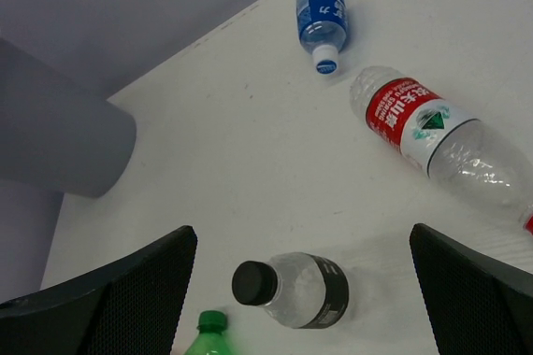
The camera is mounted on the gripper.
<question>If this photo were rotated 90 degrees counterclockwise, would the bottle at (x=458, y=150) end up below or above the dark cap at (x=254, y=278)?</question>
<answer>Above.</answer>
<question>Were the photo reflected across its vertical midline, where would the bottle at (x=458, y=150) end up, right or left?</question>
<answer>Left.</answer>
